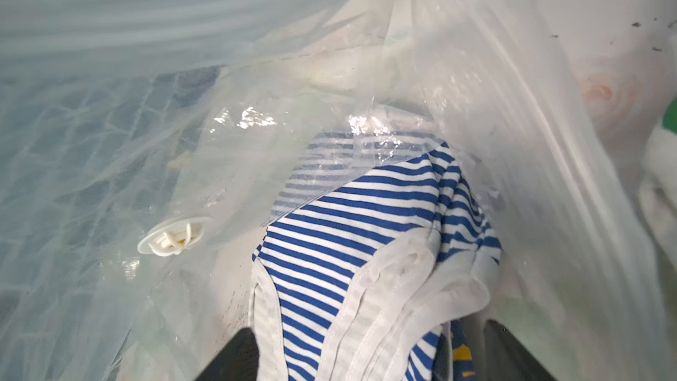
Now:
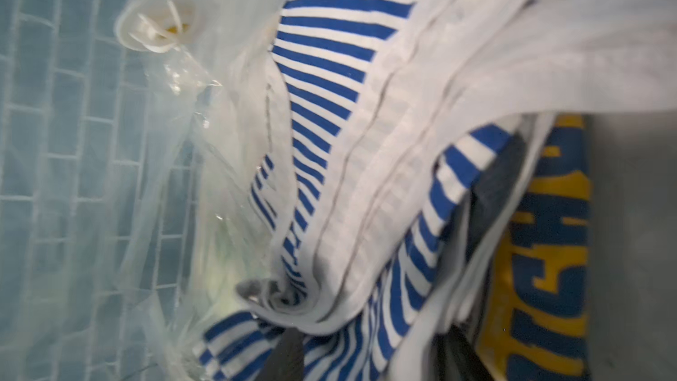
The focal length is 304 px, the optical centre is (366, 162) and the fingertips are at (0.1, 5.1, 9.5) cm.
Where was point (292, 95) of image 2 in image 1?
[283, 295]
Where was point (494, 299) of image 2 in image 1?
out of view
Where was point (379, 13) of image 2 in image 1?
[354, 249]
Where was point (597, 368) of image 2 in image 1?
out of view
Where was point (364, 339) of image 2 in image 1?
out of view
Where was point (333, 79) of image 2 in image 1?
[322, 285]
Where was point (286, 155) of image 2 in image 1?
[277, 345]
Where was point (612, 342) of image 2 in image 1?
out of view
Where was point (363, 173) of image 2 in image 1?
[354, 357]
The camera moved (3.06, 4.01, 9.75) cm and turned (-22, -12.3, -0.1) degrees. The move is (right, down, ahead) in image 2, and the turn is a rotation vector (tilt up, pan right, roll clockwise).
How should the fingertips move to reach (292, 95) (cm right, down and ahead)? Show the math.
Same point in image 1: (283, 295)
Lens distortion: small, but non-square pixels can throw off triangulation
Depth by eye ≈ 17.7 cm
Right of the camera ≈ -4.3 cm
Down from the camera ≈ -3.6 cm
From the fingertips = (right, down, depth) - fingertips = (-4.3, -3.6, 17.7) - (0.1, 5.1, 9.5) = (-4.4, -8.7, 8.2) cm
If I closed now, would that point be between the fingertips? no
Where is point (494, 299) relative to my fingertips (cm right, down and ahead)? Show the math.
Same point in image 1: out of view, so can't triangulate
Depth by eye ≈ 9.2 cm
Right of the camera ≈ 3.9 cm
Down from the camera ≈ 3.9 cm
From the fingertips = (right, down, depth) - fingertips = (3.9, 3.9, 9.2) - (0.1, 5.1, 9.5) = (3.8, -1.2, -0.3) cm
If I closed now, would that point be between the fingertips? maybe
